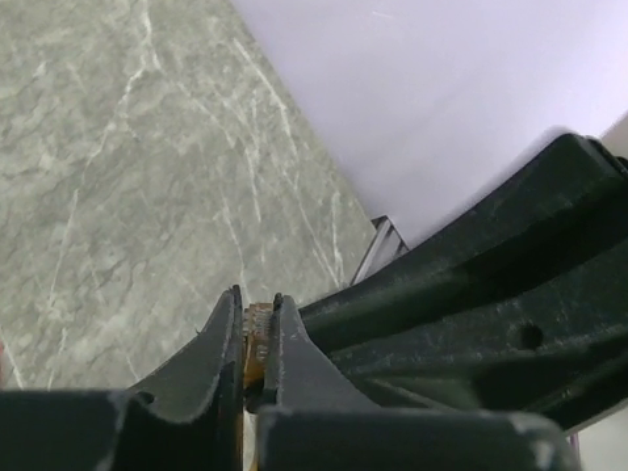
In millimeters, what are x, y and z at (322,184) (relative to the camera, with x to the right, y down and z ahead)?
(10, -64, 646)

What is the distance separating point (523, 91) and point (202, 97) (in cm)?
35.8

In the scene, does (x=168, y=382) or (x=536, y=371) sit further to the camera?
(x=536, y=371)

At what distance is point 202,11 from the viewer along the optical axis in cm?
56.8

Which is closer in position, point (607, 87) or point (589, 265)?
point (589, 265)

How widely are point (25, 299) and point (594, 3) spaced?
579 mm

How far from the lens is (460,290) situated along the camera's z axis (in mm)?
162

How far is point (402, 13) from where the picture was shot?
0.592 m

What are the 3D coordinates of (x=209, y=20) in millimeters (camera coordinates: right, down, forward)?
(-117, -241, 571)

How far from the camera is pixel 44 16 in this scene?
40.2 cm

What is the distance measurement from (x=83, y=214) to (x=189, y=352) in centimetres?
31.9

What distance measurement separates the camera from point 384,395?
0.146m

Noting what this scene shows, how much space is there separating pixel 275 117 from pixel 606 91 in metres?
0.361

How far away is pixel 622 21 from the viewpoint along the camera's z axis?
1.733ft

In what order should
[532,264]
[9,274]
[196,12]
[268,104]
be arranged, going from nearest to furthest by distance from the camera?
[532,264] → [9,274] → [196,12] → [268,104]

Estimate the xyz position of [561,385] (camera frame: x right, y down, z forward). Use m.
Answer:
(0.069, 0.042, 0.146)

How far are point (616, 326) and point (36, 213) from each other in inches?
13.70

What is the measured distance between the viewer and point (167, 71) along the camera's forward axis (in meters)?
0.493

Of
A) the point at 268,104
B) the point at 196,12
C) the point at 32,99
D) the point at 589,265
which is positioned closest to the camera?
the point at 589,265

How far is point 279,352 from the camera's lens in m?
0.097

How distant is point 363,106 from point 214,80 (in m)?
0.207

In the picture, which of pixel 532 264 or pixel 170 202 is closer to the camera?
pixel 532 264

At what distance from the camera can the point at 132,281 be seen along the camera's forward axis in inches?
15.39
